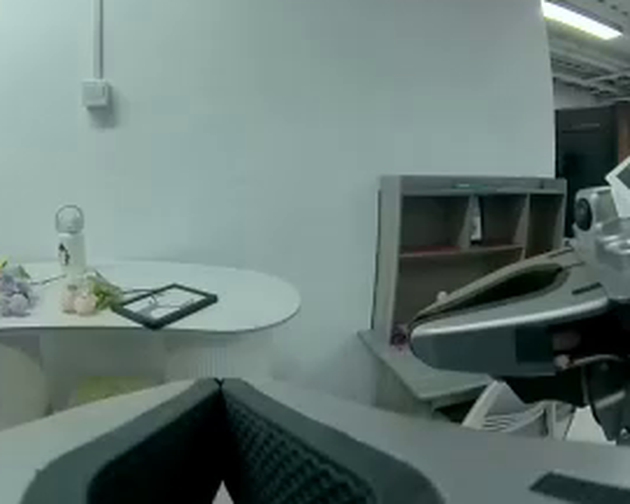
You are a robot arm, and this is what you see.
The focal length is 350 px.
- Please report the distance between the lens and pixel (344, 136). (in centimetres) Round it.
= 122
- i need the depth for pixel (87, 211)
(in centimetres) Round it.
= 100
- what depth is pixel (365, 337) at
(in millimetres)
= 1374
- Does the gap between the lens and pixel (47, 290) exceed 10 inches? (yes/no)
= yes
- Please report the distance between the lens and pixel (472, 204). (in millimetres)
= 1304
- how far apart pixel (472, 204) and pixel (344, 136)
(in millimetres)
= 536
